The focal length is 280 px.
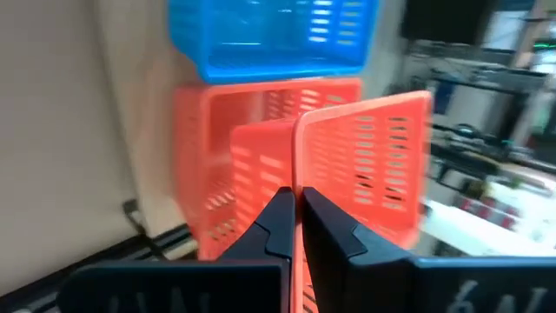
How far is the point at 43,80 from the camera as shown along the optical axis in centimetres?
17.4

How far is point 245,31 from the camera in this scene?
261 millimetres

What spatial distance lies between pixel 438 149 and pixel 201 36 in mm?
3392

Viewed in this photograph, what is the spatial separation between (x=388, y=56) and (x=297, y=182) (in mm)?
2529

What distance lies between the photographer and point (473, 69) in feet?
8.249

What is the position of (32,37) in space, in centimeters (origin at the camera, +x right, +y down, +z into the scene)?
(-14.3, -6.9, 16.4)

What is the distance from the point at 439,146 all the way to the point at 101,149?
3.391 metres

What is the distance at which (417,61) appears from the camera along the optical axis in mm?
2786

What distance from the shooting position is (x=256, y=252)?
0.061 meters

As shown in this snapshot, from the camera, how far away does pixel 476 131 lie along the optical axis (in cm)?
272.6

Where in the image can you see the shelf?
(228, 165)

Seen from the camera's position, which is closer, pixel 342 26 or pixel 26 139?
pixel 26 139

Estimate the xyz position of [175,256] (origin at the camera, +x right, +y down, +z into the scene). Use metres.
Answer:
(-0.095, 0.094, 0.264)

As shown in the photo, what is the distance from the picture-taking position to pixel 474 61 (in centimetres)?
247.0

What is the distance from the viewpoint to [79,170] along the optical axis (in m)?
0.209

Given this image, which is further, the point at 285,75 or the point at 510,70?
the point at 510,70

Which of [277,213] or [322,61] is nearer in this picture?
[277,213]
